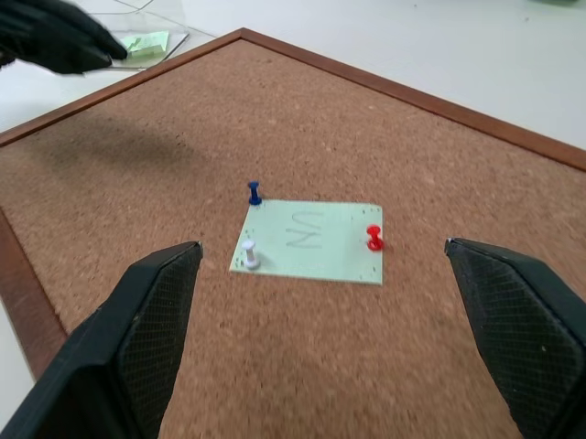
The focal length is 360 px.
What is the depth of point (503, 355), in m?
0.08
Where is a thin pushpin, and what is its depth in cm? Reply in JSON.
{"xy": [375, 244], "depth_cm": 18.2}
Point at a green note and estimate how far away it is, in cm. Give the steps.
Position in the image: (309, 240)
Edges: (241, 233), (366, 243)
Size in pixels = sqrt((366 - 241)**2 + (243 - 233)**2) = 125 px
Real size ~ 6.6 cm
Distance from the camera = focal length * real size / size in pixels = 360 * 6.6 / 125 = 19.0 cm
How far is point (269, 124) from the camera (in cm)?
26.4
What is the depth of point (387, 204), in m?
0.20
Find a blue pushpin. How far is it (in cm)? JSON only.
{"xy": [255, 200], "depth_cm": 20.9}
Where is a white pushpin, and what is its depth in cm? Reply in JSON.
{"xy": [251, 262], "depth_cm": 17.9}
